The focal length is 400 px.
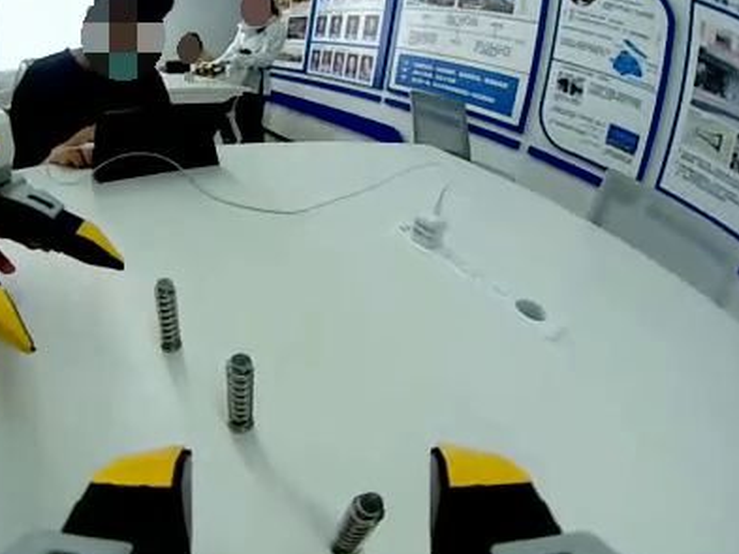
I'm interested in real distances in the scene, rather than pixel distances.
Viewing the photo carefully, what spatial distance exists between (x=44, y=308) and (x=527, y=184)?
7.546 feet

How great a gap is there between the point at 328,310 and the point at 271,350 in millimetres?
75

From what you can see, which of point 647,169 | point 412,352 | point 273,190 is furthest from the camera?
point 647,169

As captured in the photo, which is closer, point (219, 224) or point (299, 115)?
point (219, 224)

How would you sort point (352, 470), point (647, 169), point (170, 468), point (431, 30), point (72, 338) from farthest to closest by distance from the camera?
point (431, 30)
point (647, 169)
point (72, 338)
point (352, 470)
point (170, 468)

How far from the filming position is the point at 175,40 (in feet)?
11.28

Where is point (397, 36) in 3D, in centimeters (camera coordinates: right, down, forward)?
(26.4, -176.3, 254.6)

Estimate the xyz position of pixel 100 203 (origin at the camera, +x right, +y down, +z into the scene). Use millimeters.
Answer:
(-366, -101, 448)

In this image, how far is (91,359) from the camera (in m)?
0.23

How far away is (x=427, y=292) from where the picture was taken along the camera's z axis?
16.55 inches

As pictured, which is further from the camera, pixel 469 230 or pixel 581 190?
pixel 581 190

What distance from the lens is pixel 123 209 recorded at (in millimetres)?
448

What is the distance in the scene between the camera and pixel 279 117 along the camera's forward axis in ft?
13.24

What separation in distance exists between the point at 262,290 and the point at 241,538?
23.6 centimetres

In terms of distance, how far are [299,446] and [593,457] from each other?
0.745 feet

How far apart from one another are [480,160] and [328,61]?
5.966 feet

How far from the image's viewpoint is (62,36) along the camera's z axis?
255.8cm

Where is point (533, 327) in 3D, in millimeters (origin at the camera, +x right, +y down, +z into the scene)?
(177, 55, 401)

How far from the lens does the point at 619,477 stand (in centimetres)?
23.7

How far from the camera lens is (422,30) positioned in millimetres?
2375

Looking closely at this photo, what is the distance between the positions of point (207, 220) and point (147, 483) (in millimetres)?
435

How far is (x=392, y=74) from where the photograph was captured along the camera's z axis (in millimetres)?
2704

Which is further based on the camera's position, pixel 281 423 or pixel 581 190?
pixel 581 190
